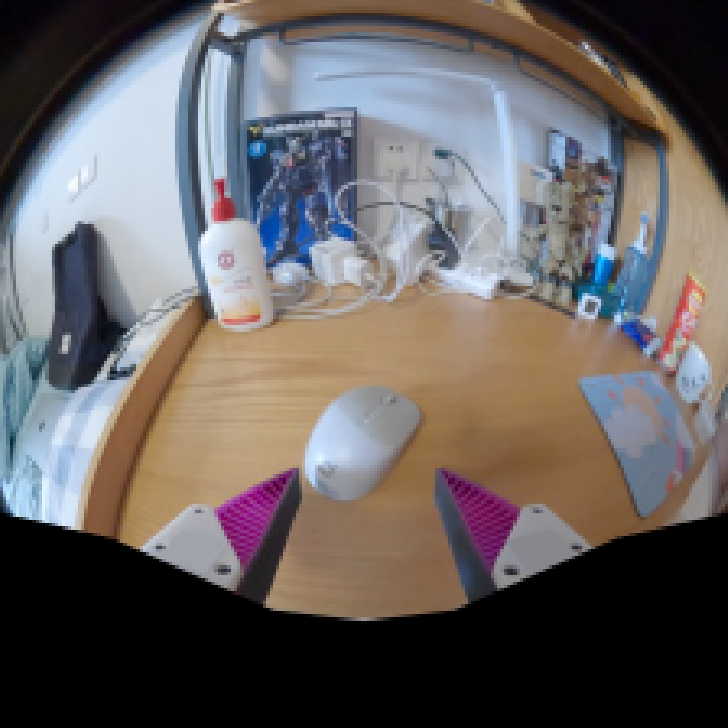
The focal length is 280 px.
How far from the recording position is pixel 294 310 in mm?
394

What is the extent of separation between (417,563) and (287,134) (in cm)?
55.5

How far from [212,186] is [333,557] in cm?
60.0

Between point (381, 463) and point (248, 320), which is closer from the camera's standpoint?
point (381, 463)

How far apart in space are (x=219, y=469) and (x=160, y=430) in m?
0.095

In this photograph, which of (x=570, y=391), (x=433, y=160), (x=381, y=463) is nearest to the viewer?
(x=381, y=463)

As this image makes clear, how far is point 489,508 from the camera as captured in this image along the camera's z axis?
0.104m

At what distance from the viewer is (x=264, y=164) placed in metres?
0.360

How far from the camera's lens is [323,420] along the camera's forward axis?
8.48 inches

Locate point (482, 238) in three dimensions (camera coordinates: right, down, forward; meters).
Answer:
(0.256, -0.270, 0.538)

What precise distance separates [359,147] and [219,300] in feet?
1.220

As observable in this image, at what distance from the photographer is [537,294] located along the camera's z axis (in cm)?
45.0

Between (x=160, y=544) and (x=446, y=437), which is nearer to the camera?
(x=160, y=544)

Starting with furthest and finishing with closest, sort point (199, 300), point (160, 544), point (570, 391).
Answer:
point (199, 300), point (570, 391), point (160, 544)

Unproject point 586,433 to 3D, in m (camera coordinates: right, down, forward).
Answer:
(0.239, 0.076, 0.227)

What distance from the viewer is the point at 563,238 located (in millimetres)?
408

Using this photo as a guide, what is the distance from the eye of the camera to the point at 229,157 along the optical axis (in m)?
0.359

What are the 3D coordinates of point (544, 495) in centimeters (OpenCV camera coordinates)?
(15.3, 11.3, 18.6)

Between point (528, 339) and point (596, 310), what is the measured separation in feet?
0.741

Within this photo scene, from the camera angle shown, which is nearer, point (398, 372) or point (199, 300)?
point (398, 372)

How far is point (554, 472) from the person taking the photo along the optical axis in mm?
201

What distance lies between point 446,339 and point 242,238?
0.903 feet

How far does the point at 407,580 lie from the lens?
0.485 feet
